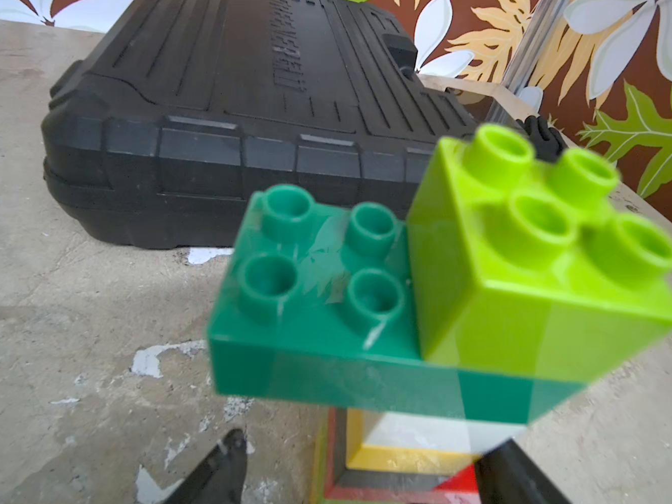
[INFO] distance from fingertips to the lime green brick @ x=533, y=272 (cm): 7.4
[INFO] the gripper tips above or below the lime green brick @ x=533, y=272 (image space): below
